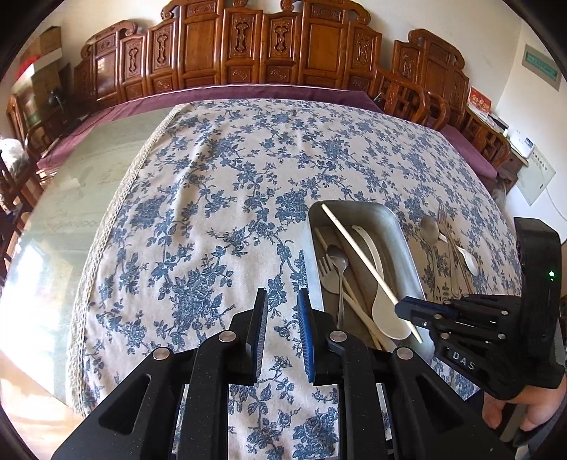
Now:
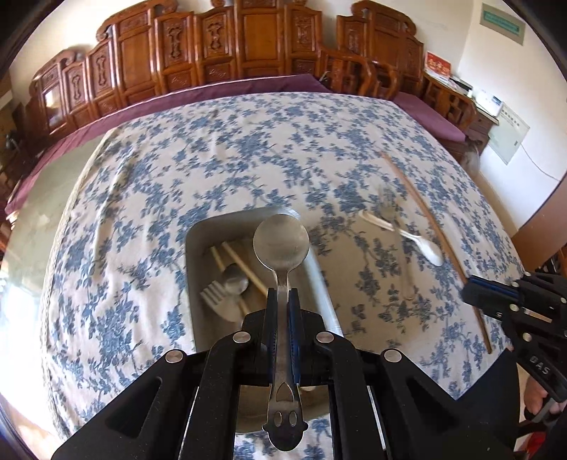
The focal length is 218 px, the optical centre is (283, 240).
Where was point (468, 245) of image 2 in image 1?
[496, 265]
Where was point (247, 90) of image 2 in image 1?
[308, 97]
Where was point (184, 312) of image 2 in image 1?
[287, 281]
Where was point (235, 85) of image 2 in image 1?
[296, 90]
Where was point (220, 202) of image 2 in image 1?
[315, 192]
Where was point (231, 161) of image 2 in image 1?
[320, 159]
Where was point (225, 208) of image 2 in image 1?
[321, 198]
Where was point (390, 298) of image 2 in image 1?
[444, 292]
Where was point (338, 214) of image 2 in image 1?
[408, 222]
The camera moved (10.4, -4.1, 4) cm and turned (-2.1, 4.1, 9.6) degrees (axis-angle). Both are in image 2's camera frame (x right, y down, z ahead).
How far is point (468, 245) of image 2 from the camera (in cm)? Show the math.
In image 1: (496, 265)
Lens distortion: too large to triangulate
Depth ≈ 29.1 cm
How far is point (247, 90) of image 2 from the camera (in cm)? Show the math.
In image 1: (308, 97)
Lens distortion: too large to triangulate
Depth ≈ 81.8 cm
